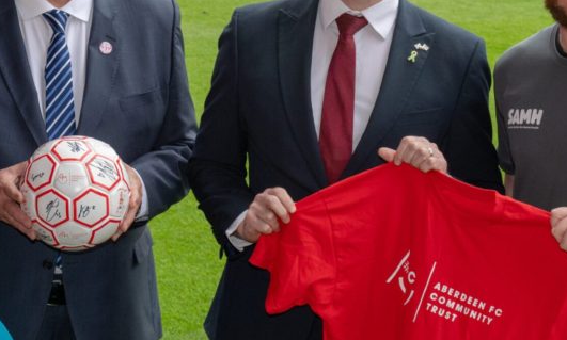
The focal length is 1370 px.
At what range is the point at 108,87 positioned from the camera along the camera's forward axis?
4247mm

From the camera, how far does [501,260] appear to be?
3795mm

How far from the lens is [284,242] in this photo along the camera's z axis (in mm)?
3911

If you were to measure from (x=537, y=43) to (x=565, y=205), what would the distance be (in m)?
0.49

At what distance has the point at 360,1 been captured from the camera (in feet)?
13.2

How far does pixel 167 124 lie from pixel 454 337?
1.22 m

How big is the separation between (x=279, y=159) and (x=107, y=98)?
1.98 ft

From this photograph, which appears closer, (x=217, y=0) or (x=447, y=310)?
(x=447, y=310)

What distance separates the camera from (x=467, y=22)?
13987mm

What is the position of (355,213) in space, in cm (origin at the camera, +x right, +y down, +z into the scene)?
(20, 12, 390)

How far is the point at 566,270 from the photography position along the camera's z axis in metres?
3.68

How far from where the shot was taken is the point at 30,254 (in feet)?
13.8

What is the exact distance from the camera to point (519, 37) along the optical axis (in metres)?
13.4

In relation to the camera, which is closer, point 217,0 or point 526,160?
point 526,160

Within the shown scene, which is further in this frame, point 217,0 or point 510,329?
point 217,0

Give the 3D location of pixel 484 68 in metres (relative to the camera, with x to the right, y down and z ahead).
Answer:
(0.59, -0.30, 4.10)

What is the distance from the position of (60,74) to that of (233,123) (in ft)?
1.88

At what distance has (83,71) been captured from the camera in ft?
14.0

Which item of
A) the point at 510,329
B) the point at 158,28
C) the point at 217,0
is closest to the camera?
the point at 510,329

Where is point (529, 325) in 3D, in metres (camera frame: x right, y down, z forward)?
(0.66, 0.42, 3.73)

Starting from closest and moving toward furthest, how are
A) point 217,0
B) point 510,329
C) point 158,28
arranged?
point 510,329 < point 158,28 < point 217,0

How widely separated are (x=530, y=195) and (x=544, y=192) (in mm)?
60

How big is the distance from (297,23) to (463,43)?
49 centimetres
